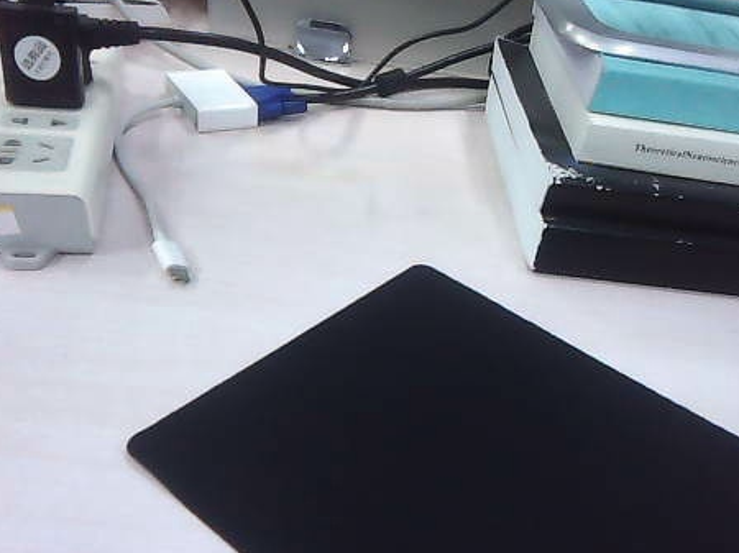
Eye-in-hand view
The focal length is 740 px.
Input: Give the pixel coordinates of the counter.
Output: x=4, y=468
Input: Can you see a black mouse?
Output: No.
